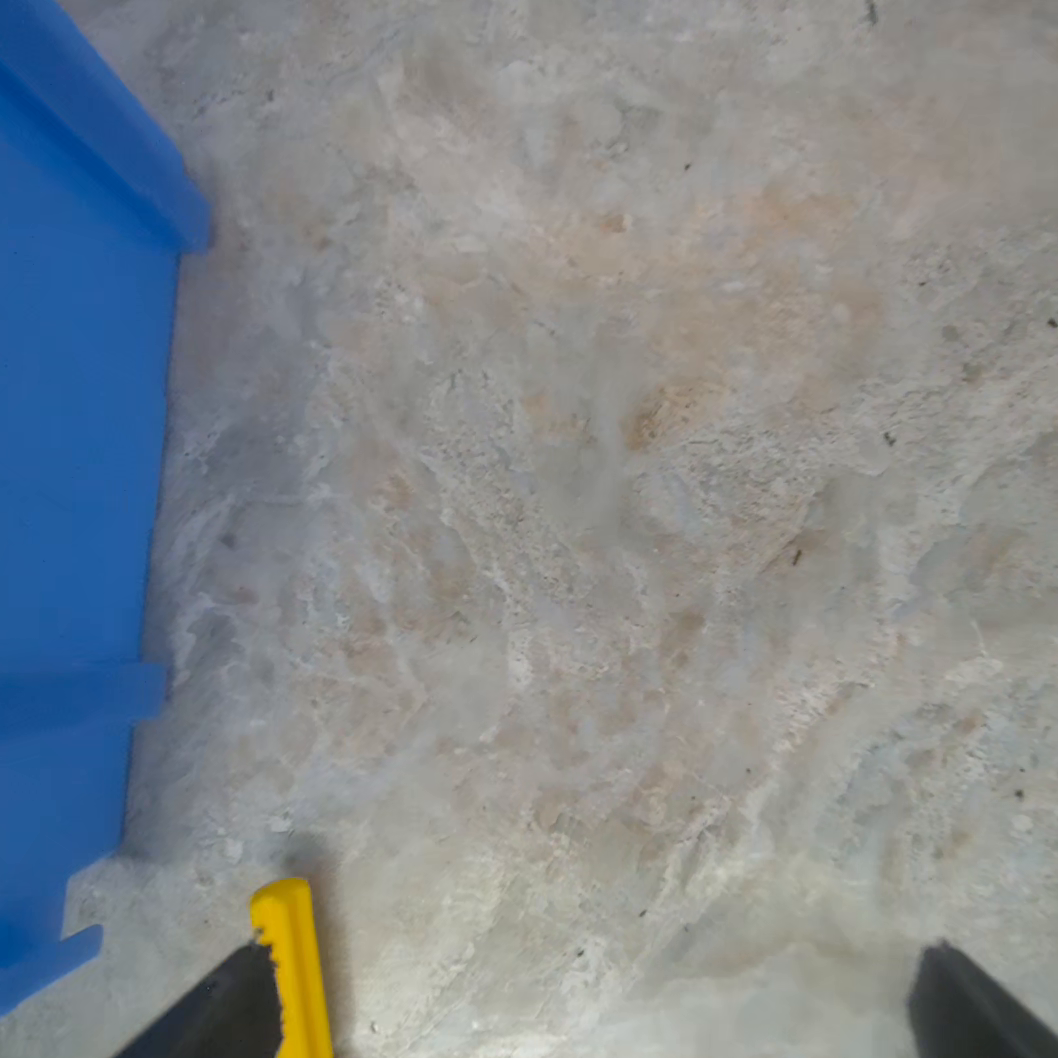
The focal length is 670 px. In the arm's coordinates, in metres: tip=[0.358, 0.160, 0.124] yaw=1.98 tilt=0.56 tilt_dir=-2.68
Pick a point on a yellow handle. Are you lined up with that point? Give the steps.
Yellow handle: at (284, 902)
Where the gripper would land: (608, 811)
Error right in the image ≈ -0.092 m
Error up in the image ≈ -0.020 m
Image right, in the arm's axes = (cos(yaw), sin(yaw)) = (cos(1.98), sin(1.98)) = (-0.398, 0.917)
Image up, in the arm's axes = (-sin(yaw), cos(yaw)) = (-0.917, -0.398)
Move = error right * image right + error up * image up = -0.092 * (-0.398, 0.917) + (-0.020) * (-0.917, -0.398) = (0.055, -0.076) m
Goal = tip + move = (0.358, 0.160) + (0.055, -0.076) = (0.413, 0.084) m
Length of the move = sqrt(0.055^2 + (-0.076)^2) = 0.094 m
Lined up (within 0.02 m)? 0.094 >= 0.02, so no
